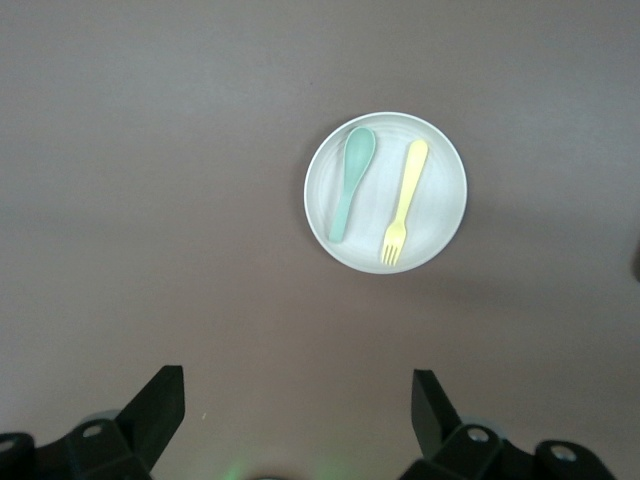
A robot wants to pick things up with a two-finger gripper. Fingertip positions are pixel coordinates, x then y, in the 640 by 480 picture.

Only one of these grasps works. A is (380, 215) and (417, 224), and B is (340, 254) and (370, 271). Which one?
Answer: A

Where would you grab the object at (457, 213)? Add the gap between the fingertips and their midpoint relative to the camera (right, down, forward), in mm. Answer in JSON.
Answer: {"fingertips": [[384, 214], [414, 215]], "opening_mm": 39, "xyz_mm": [100, -38, 509]}

